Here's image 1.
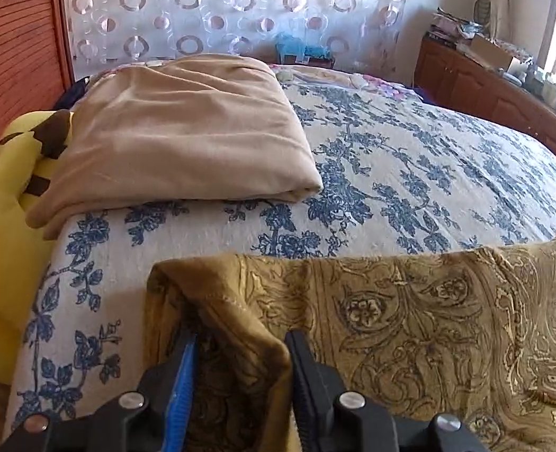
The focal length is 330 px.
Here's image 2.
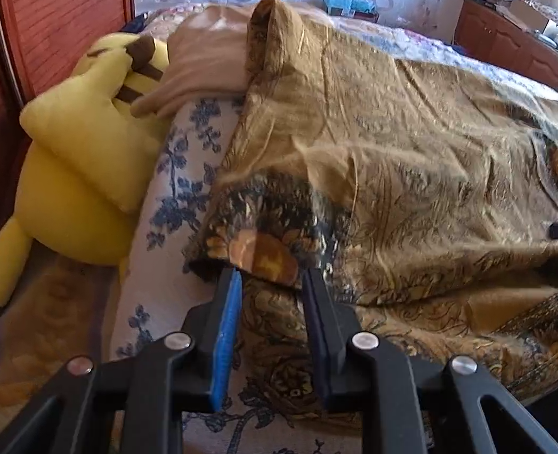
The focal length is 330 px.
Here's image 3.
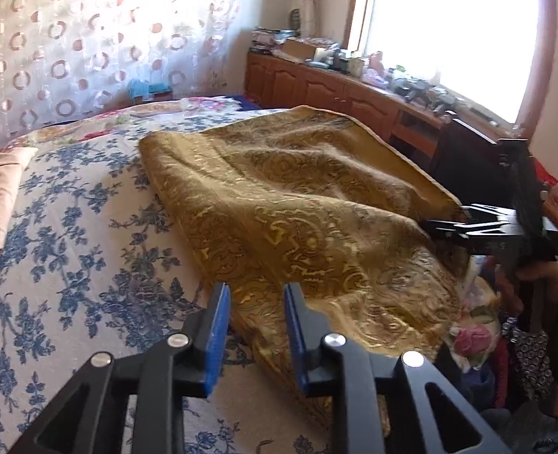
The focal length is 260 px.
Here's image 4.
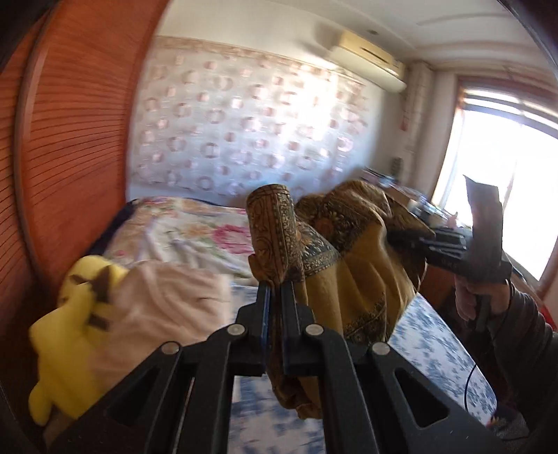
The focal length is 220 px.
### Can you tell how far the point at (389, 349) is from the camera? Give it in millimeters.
About 61 millimeters

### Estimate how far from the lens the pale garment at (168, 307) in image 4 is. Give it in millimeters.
About 263 millimeters

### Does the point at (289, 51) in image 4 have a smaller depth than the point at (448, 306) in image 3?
No

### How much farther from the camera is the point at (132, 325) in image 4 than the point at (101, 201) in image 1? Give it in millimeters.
54 millimeters

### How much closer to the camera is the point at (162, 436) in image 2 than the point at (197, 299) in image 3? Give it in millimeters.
127 millimeters

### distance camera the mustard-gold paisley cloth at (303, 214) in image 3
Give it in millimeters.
About 186 millimeters

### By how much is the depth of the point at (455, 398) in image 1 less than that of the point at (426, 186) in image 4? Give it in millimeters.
1637 millimeters

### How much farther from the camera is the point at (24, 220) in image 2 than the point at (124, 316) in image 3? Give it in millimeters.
162 millimeters

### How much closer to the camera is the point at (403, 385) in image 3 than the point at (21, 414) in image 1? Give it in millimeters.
25 millimeters

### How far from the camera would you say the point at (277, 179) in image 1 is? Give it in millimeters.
About 183 millimeters

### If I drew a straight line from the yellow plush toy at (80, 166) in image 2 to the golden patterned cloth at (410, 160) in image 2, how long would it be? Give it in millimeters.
About 305 millimeters

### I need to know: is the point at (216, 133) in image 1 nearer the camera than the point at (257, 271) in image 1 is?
No

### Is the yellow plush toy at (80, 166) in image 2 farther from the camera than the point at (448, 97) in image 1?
No

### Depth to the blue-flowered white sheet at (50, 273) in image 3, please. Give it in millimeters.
About 154 millimeters

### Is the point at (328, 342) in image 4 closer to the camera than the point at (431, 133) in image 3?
Yes

